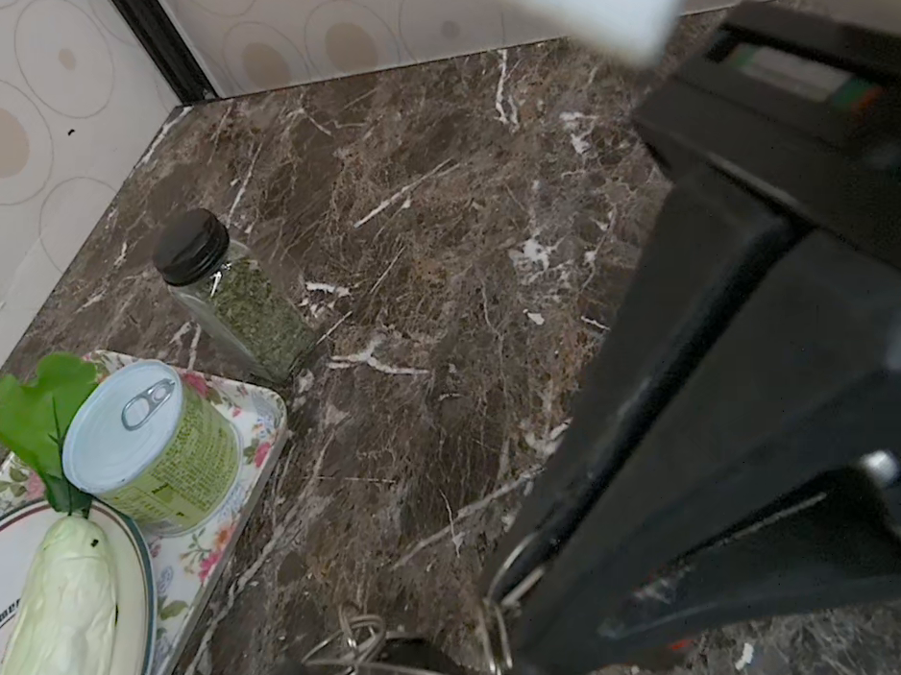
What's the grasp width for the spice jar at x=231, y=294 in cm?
4.7 cm

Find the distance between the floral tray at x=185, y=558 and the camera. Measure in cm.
36.1 cm

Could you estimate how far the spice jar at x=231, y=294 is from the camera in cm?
36.1 cm

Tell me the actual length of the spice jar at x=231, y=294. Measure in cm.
11.1 cm

